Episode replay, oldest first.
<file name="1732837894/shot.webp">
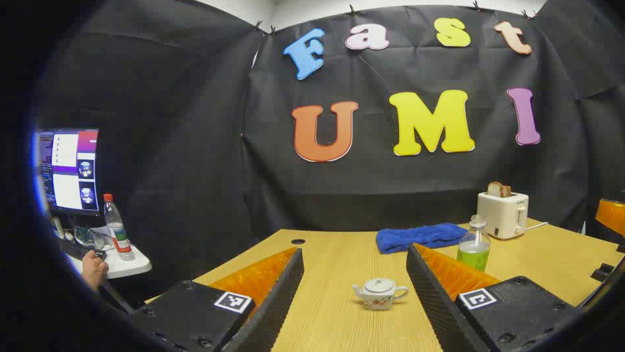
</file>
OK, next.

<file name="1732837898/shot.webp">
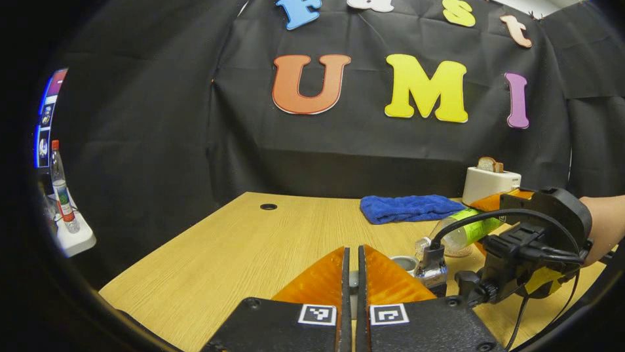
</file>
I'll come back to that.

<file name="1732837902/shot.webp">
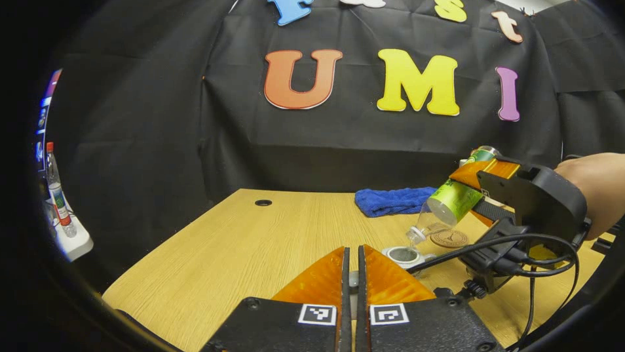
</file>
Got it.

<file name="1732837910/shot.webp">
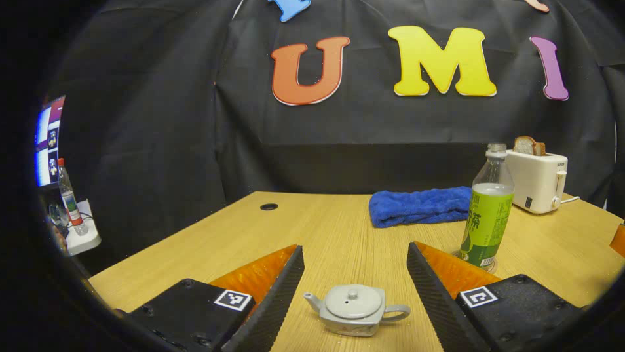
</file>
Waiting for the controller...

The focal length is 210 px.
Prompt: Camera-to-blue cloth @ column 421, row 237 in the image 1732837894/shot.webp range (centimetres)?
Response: 55.4

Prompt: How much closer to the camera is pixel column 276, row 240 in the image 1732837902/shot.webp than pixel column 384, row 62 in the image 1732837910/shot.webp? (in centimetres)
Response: 12.9

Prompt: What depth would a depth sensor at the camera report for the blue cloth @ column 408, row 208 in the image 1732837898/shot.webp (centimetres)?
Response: 52.8

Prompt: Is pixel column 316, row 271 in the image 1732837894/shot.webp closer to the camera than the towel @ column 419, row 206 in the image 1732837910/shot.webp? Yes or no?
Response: no

